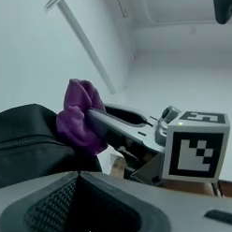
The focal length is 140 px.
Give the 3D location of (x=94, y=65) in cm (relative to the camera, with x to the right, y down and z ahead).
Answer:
(-19.8, -51.6, 137.0)

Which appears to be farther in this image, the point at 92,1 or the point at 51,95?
the point at 92,1

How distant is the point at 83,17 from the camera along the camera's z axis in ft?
3.415

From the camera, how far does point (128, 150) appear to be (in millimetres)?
195

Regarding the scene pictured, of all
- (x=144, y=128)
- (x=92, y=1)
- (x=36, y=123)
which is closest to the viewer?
(x=36, y=123)

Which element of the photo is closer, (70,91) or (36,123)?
(36,123)

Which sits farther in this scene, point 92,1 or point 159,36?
point 159,36

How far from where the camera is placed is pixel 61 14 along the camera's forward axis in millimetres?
869

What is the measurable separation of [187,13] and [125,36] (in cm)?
90.7

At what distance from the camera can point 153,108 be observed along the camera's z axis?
1.740 m

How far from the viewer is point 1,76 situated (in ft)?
1.878

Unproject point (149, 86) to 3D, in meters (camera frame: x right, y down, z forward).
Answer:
(0.448, -0.384, 1.905)

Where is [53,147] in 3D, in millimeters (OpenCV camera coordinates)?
(-74, 40, 160)

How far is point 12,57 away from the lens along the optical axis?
0.611m

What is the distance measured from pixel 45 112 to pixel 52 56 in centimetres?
87.1

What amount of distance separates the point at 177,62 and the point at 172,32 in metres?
0.421

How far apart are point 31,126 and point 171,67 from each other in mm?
2102

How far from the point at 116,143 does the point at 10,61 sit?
0.783m

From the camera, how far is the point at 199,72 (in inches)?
69.49

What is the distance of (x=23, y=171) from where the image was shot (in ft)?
0.393

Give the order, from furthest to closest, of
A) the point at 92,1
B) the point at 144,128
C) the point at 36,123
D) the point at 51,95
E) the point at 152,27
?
the point at 152,27 > the point at 92,1 > the point at 51,95 > the point at 144,128 > the point at 36,123

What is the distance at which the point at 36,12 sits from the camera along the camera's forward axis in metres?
0.683

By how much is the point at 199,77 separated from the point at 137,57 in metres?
0.981
